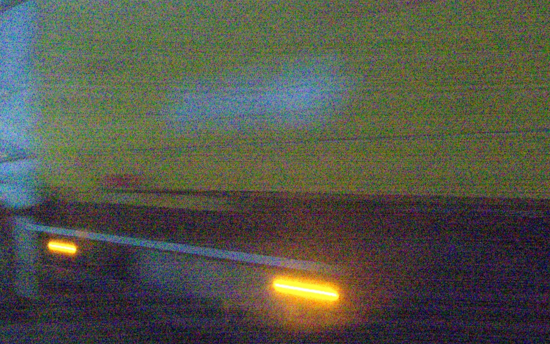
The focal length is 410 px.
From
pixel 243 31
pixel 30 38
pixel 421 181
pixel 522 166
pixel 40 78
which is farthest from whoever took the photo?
pixel 30 38

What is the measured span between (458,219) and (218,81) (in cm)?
170

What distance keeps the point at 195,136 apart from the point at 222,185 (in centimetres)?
39

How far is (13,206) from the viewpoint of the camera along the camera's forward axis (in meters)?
4.22

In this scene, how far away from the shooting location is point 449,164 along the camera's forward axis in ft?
6.31

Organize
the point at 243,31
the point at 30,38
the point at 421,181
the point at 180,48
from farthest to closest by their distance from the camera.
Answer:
the point at 30,38 → the point at 180,48 → the point at 243,31 → the point at 421,181

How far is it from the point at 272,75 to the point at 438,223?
4.55 ft

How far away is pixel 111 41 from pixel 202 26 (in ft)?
3.22

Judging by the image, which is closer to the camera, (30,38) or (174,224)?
(174,224)

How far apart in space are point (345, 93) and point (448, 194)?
734mm

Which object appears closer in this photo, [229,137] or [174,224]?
[229,137]

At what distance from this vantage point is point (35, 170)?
4.00 m

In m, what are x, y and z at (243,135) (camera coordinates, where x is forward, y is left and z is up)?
(2.59, 0.20, 0.22)

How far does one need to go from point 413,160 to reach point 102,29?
2753mm

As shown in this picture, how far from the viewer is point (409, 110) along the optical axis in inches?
79.6

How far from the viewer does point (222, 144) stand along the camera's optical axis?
8.75 ft

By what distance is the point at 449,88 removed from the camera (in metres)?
1.92

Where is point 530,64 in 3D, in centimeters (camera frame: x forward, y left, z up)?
(173, -110, 45)

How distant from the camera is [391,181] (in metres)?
2.07

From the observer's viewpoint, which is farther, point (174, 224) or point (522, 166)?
point (174, 224)

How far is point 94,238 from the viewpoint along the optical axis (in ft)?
11.4

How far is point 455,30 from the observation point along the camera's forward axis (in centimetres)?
188

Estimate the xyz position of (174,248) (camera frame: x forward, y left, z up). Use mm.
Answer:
(2914, 711, -517)
